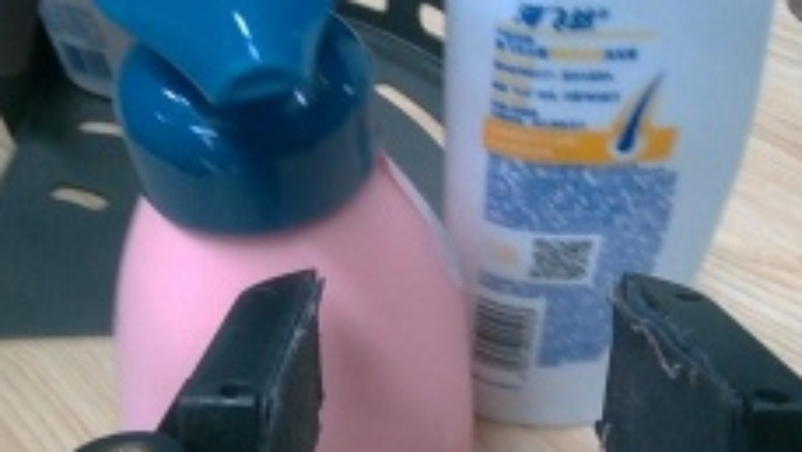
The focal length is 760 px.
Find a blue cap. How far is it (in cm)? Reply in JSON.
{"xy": [246, 78], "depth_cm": 6.2}
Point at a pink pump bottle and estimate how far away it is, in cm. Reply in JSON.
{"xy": [281, 197], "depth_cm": 8.7}
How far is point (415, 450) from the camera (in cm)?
14.2
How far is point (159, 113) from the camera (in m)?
0.081
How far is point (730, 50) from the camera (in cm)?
12.5
